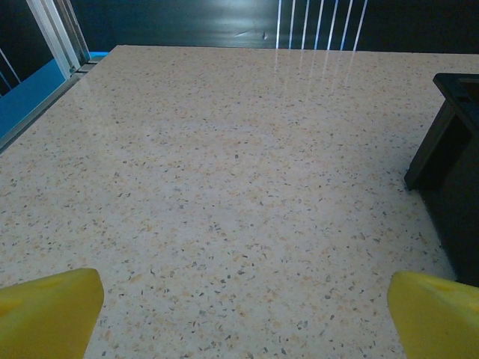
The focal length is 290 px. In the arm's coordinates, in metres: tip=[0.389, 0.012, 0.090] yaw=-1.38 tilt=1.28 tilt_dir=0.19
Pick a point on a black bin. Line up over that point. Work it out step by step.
Black bin: pixel (453, 149)
Going straight down, the gripper lands at: (243, 358)
Gap right in the picture ≈ 0.131 m
Gap up in the picture ≈ 0.101 m
Picture right, in the arm's axes = (cos(yaw), sin(yaw)) = (cos(-1.38), sin(-1.38)) = (0.190, -0.982)
Picture up, in the arm's axes = (-sin(yaw), cos(yaw)) = (0.982, 0.190)
Move = gap right × picture right + gap up × picture up = 0.131 × (0.190, -0.982) + 0.101 × (0.982, 0.190) = (0.124, -0.109) m
Goal = tip + move = (0.389, 0.012) + (0.124, -0.109) = (0.513, -0.097) m
Length of the move = √(0.124² + (-0.109)²) = 0.165 m
Lined up before moving (within 0.02 m)? 0.165 ≥ 0.02, so no
